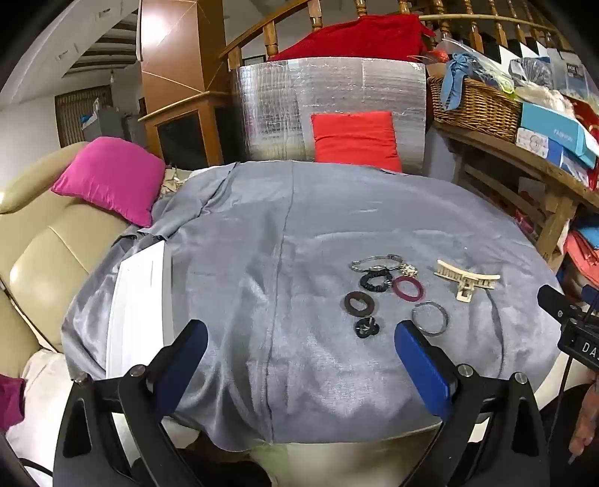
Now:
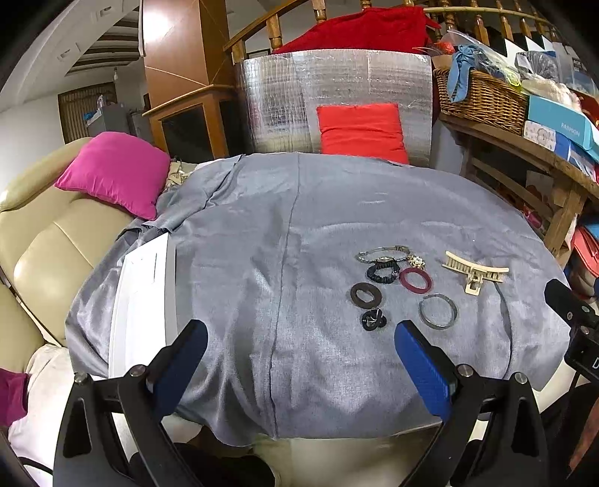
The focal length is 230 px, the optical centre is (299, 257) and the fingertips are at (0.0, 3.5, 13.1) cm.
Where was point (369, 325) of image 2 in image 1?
[362, 333]
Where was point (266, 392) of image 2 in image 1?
[263, 398]
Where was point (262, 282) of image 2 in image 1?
[258, 291]
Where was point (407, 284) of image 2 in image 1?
[399, 293]
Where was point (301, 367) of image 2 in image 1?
[297, 374]
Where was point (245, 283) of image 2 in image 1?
[241, 291]
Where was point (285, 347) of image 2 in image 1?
[281, 355]
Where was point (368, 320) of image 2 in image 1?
[361, 328]
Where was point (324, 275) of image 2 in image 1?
[318, 284]
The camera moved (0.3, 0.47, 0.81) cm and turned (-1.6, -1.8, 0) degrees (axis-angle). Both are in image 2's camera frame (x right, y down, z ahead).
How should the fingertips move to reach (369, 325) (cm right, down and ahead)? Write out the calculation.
Same point in image 1: (362, 333)
Lens distortion: small
Without the rotation = (362, 333) rotated by (1.6, 1.8, 0) degrees = (369, 327)
Parallax in y = 327 - 325 = 2 px, too small to triangulate
Depth ≈ 29.5 cm
Right of the camera ≈ 9.6 cm
Down from the camera ≈ 9.4 cm
From the fingertips = (right, down, depth) - fingertips = (9.6, 9.4, 29.5) - (0.0, 3.5, 13.1) = (9.6, 5.9, 16.4) cm
Would closing now pinch that exact spot? no
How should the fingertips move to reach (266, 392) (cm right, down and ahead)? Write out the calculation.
Same point in image 1: (263, 398)
Lens distortion: too large to triangulate
Depth ≈ 26.2 cm
Right of the camera ≈ -4.3 cm
Down from the camera ≈ 17.6 cm
From the fingertips = (right, down, depth) - fingertips = (-4.3, 17.6, 26.2) - (0.0, 3.5, 13.1) = (-4.3, 14.1, 13.1) cm
Would closing now pinch that exact spot? no
